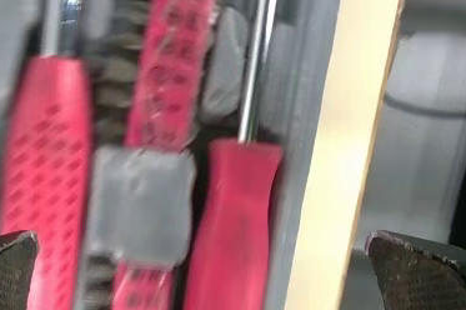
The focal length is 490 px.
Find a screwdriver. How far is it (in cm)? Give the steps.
Pixel: (48, 150)
Edge pixels: (3, 167), (88, 175)
Size in pixels = √((88 - 3)² + (175 - 167)²) = 85 px
Physical size ≈ 2.2 cm
Distance = focal length × physical size / size in pixels = 490 × 2.2 / 85 = 12.7 cm
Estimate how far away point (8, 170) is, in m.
0.13
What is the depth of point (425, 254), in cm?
8.1
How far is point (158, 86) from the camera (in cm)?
13.1
